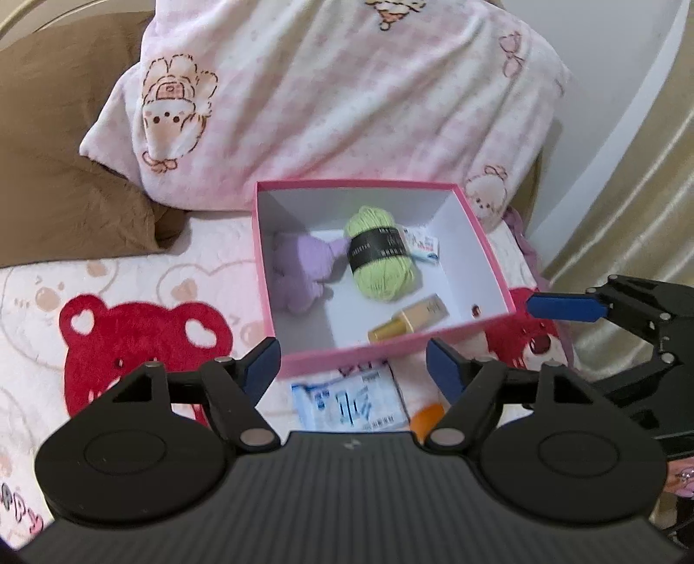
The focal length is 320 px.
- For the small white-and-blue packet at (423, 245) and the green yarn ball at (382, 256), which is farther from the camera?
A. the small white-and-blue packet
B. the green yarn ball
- A. the small white-and-blue packet
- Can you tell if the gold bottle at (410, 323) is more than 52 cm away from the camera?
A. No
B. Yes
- A. No
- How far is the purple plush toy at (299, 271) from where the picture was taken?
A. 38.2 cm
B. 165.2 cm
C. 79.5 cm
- A. 38.2 cm
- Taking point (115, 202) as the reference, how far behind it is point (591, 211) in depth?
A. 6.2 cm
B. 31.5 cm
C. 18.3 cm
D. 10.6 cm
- B. 31.5 cm
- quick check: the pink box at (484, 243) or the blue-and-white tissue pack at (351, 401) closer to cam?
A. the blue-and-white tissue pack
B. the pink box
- A. the blue-and-white tissue pack
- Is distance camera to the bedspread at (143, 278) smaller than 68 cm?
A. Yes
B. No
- A. Yes
